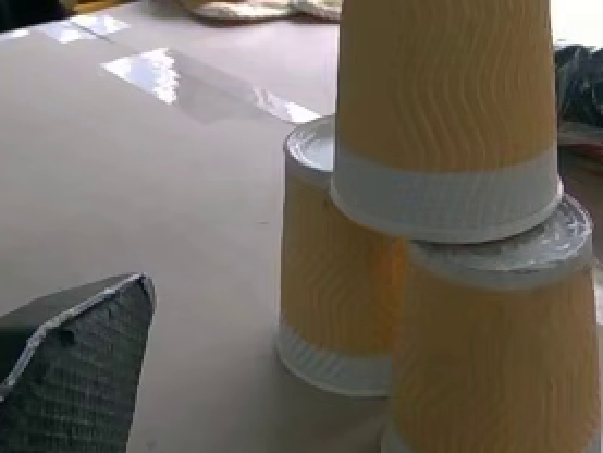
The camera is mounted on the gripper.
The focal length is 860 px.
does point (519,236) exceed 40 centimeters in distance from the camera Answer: No
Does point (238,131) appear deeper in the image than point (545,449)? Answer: Yes
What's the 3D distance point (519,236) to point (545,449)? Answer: Roughly 6.0 centimeters
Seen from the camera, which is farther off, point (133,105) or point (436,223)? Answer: Point (133,105)
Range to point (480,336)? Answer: Roughly 23.3 centimeters
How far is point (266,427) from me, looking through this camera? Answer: Roughly 29.2 centimeters
